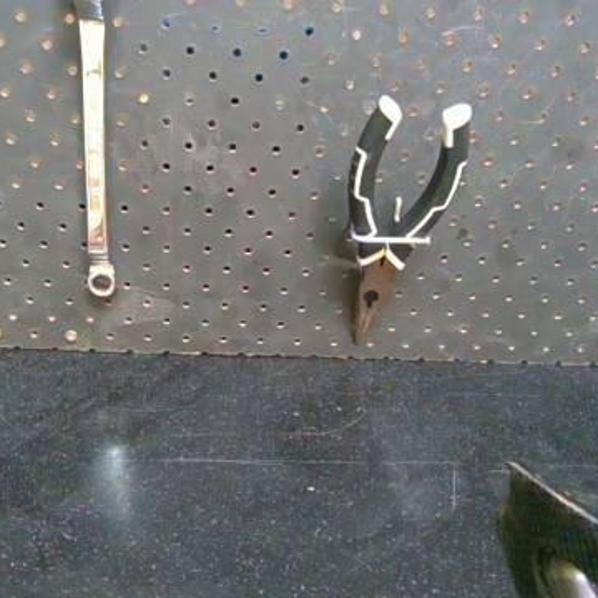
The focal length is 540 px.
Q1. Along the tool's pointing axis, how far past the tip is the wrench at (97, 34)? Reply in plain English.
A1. In the pointing direction, the distance still to close between the jaws and the wrench at (97, 34) is 0.246 m.

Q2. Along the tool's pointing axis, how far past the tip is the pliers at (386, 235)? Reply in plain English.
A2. In the pointing direction, the distance still to close between the jaws and the pliers at (386, 235) is 0.246 m.

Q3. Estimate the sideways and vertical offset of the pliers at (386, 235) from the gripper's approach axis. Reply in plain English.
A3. The sideways and vertical offset from the gripper's axis to the pliers at (386, 235) is 0.083 m right and 0.036 m down.

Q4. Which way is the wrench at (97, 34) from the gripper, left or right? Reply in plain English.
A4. With respect to the fingers, the wrench at (97, 34) is located on the left.

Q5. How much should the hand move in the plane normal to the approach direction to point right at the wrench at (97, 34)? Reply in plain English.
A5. The in-plane displacement from the gripper axis to the wrench at (97, 34) amounts to 0.084 m left and 0.074 m up.

